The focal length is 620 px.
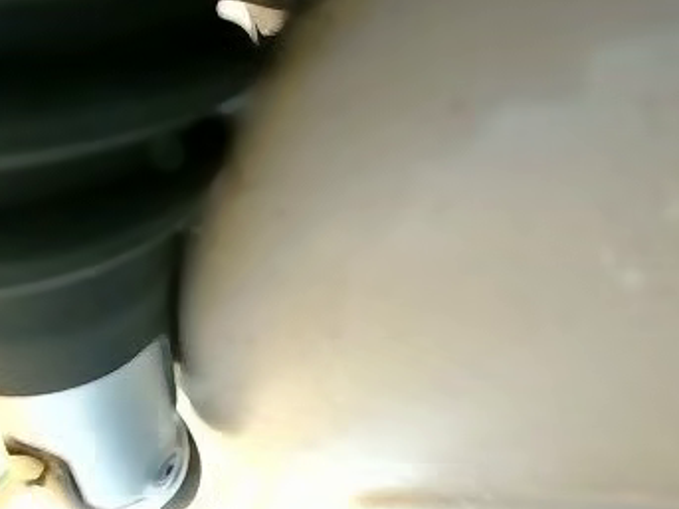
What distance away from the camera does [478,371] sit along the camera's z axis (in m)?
0.07

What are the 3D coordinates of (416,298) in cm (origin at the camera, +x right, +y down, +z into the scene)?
(0.9, 0.5, 7.1)

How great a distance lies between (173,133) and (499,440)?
54 mm

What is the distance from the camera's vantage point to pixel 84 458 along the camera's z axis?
96mm

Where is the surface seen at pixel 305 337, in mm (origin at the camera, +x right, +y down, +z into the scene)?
(-4, 11, 80)

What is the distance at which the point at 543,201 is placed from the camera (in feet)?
0.20

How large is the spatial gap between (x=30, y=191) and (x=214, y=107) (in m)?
0.02

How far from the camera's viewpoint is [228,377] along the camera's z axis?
89mm

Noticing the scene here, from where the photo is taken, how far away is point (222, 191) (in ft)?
0.25

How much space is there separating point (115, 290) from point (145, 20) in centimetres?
3.1

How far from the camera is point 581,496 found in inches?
3.02

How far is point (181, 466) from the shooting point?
0.11m

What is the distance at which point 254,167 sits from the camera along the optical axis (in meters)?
0.07

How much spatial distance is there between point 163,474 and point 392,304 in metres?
0.06

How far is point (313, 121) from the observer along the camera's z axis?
0.227 feet

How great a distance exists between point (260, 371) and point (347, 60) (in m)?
0.04

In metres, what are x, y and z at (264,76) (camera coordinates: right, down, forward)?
(-0.008, -0.019, 0.072)

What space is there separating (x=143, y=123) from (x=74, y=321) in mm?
28
